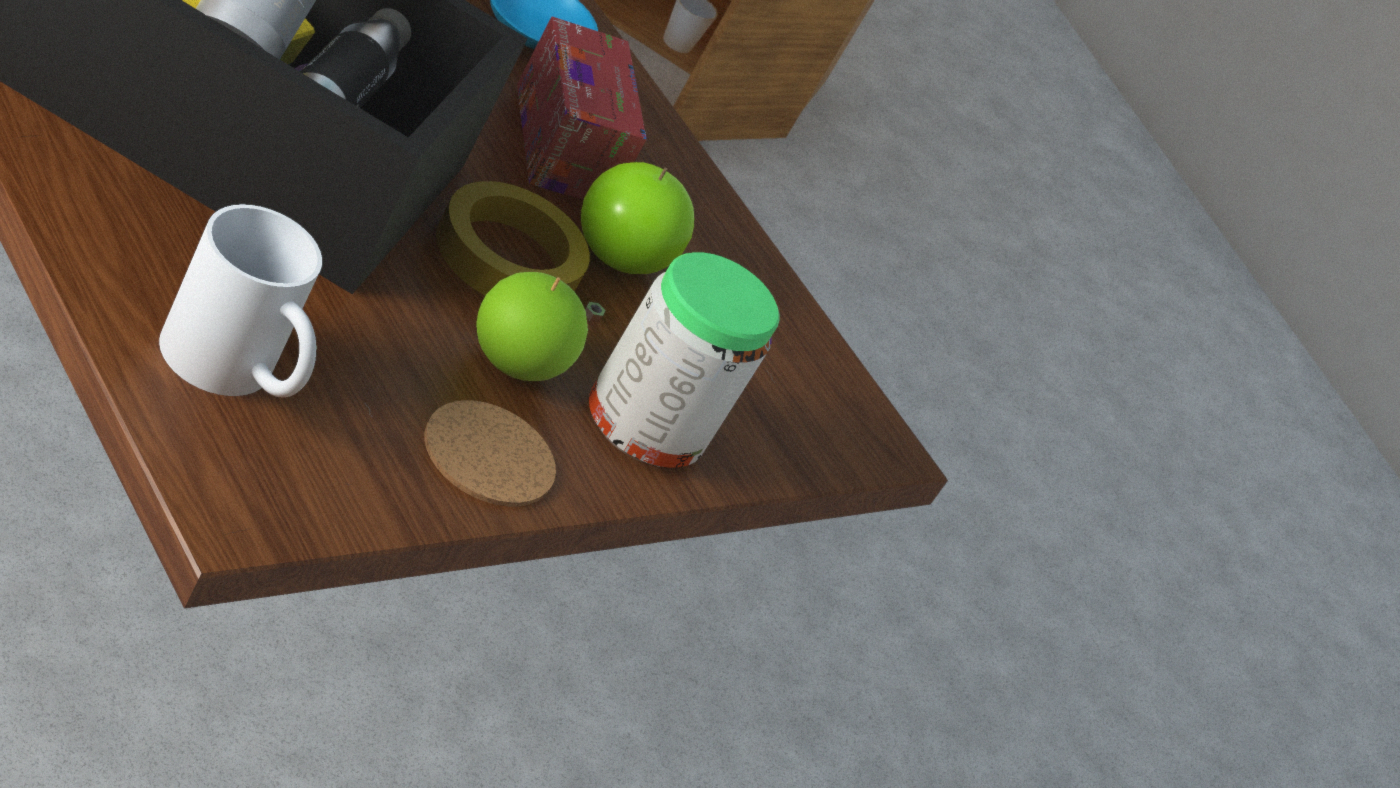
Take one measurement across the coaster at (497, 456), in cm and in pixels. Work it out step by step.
True size ≈ 8.7 cm
Edges: (428, 422), (551, 484)
Size in pixels = √((551 - 428)² + (484 - 422)²) = 138 px
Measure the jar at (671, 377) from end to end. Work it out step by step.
True size ≈ 14.5 cm
Edges: (625, 453), (741, 267)
Size in pixels = √((741 - 625)² + (453 - 267)²) = 219 px
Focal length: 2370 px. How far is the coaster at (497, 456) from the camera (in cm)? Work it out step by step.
Distance from the camera = focal length × true size / size in pixels = 2370 × 8.7 / 138 = 149.4 cm
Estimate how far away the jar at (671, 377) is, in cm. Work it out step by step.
Distance from the camera = focal length × true size / size in pixels = 2370 × 14.5 / 219 = 156.9 cm
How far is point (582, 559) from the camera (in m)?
2.79
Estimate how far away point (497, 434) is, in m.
1.52
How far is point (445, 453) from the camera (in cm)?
148.4
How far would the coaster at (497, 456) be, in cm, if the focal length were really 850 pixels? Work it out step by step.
Distance from the camera = focal length × true size / size in pixels = 850 × 8.7 / 138 = 53.6 cm
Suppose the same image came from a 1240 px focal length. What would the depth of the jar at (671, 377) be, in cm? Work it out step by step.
Distance from the camera = focal length × true size / size in pixels = 1240 × 14.5 / 219 = 82.1 cm
